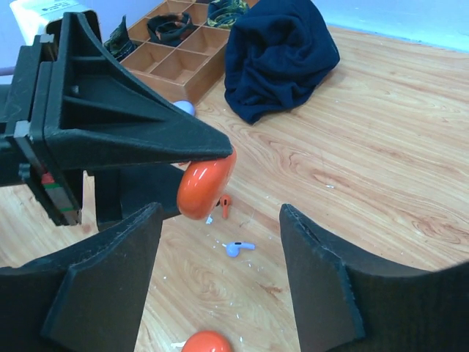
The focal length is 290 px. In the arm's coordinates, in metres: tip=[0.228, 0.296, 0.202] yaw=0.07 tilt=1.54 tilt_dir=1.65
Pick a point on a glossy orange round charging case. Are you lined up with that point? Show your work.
Glossy orange round charging case: pixel (206, 179)
Where the gripper would land if lowered vertically: (256, 305)
Gap right in the picture ≈ -0.004 m
Gap up in the picture ≈ 0.010 m
Picture right, in the arm's axes = (cos(yaw), sin(yaw)) = (cos(0.07), sin(0.07)) = (0.998, 0.070)
Picture up, in the arm's axes = (-sin(yaw), cos(yaw)) = (-0.070, 0.998)
Move = gap right · picture right + gap up · picture up = -0.004 · (0.998, 0.070) + 0.010 · (-0.070, 0.998) = (-0.005, 0.010) m
Goal = tip + move = (0.228, 0.296) + (-0.005, 0.010) = (0.223, 0.306) m
Distance to move = √((-0.005)² + 0.010²) = 0.011 m
Lined up (within 0.02 m)? 0.011 < 0.02, so yes
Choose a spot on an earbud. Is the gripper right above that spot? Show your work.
Earbud: pixel (233, 247)
Where the gripper would land if lowered vertically: (256, 305)
Gap right in the picture ≈ -0.023 m
Gap up in the picture ≈ 0.060 m
Picture right, in the arm's axes = (cos(yaw), sin(yaw)) = (cos(0.07), sin(0.07)) = (0.998, 0.070)
Picture up, in the arm's axes = (-sin(yaw), cos(yaw)) = (-0.070, 0.998)
Move = gap right · picture right + gap up · picture up = -0.023 · (0.998, 0.070) + 0.060 · (-0.070, 0.998) = (-0.027, 0.058) m
Goal = tip + move = (0.228, 0.296) + (-0.027, 0.058) = (0.201, 0.354) m
Distance to move = √((-0.027)² + 0.058²) = 0.064 m
Lined up (within 0.02 m)? 0.064 ≥ 0.02, so no
